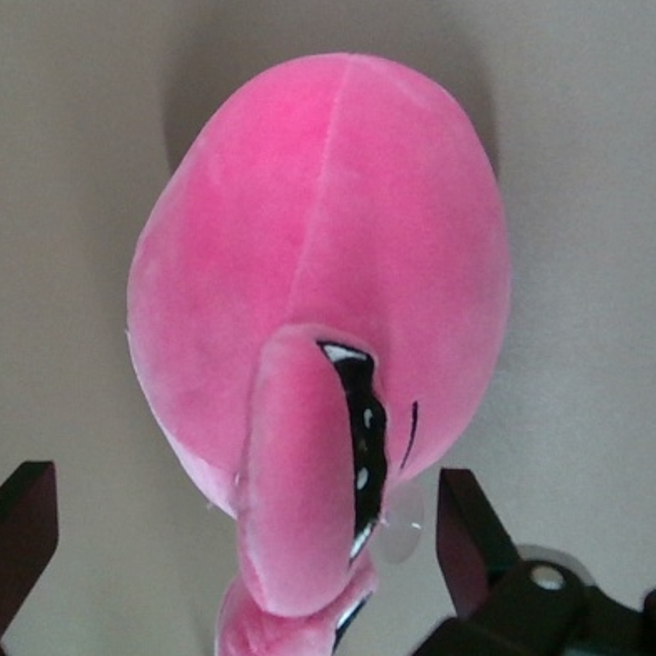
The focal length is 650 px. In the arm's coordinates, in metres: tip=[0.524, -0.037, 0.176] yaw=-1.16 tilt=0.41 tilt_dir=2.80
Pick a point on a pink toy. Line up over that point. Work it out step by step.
Pink toy: at (319, 284)
Where the gripper would land: (359, 275)
Offset right in the image: about 0.013 m, ignoring height (the point only appears left of the landing spot because of the viewpoint)
Offset up in the image: about 0.053 m
Image right, in the arm's axes = (cos(yaw), sin(yaw)) = (cos(-1.16), sin(-1.16)) = (0.399, -0.917)
Image up, in the arm's axes = (-sin(yaw), cos(yaw)) = (0.917, 0.399)
Move = offset right * image right + offset up * image up = 0.013 * (0.399, -0.917) + 0.053 * (0.917, 0.399) = (0.054, 0.009) m
New position = tip + move = (0.524, -0.037) + (0.054, 0.009) = (0.578, -0.028) m
Length of the move = sqrt(0.054^2 + 0.009^2) = 0.055 m
Lined up already (within 0.02 m)? 0.055 >= 0.02, so no
